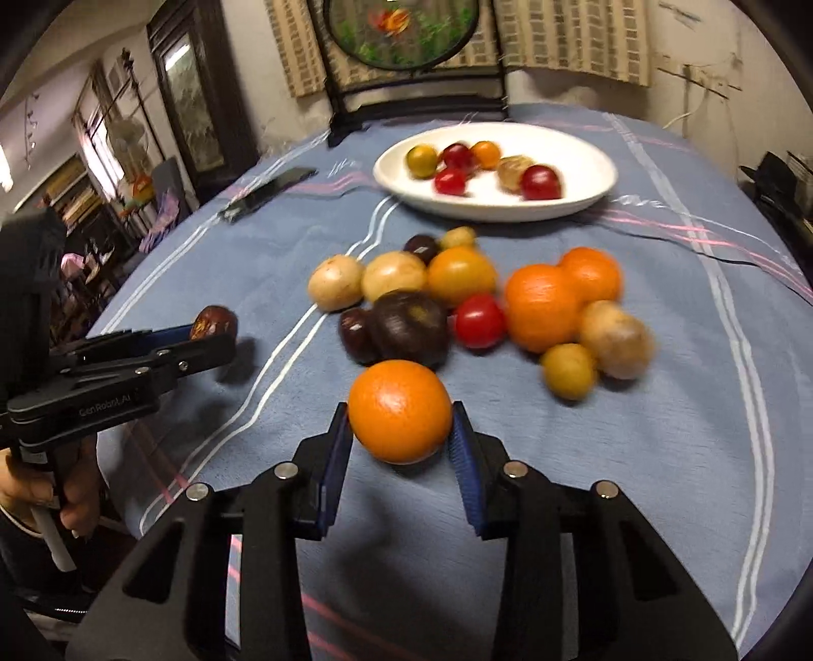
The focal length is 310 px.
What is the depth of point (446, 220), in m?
0.258
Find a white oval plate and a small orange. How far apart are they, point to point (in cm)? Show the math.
White oval plate: pixel (588, 173), depth ≈ 25.5 cm
Small orange: pixel (399, 407), depth ≈ 10.0 cm
Gap in the image plane ≈ 27.4 cm
Depth gap = 25.5 - 10.0 = 15.5 cm
Straight-line distance = √(gap in the image plane² + depth gap²) = √(27.4² + 15.5²) = 31.5 cm
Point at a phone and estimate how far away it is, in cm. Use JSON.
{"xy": [252, 200], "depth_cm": 39.4}
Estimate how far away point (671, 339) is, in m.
0.140
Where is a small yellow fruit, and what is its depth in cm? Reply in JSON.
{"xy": [568, 365], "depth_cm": 12.7}
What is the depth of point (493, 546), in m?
0.101
